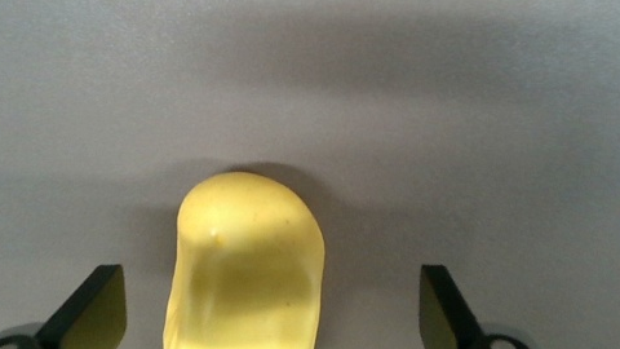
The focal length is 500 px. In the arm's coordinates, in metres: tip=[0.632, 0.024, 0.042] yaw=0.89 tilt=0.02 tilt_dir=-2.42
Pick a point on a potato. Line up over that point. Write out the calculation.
Potato: pixel (244, 291)
Spot straight below the gripper: (273, 298)
Gap right in the image: about -0.008 m
Gap up in the image: about 0.007 m
Image right, in the arm's axes = (cos(yaw), sin(yaw)) = (cos(0.89), sin(0.89)) = (0.629, 0.777)
Image up, in the arm's axes = (-sin(yaw), cos(yaw)) = (-0.777, 0.629)
Move = gap right * image right + gap up * image up = -0.008 * (0.629, 0.777) + 0.007 * (-0.777, 0.629) = (-0.010, -0.002) m
New position = tip + move = (0.632, 0.024) + (-0.010, -0.002) = (0.622, 0.022) m
Distance to move = sqrt((-0.010)^2 + (-0.002)^2) = 0.010 m
Already lined up (within 0.02 m)? 0.010 < 0.02, so yes
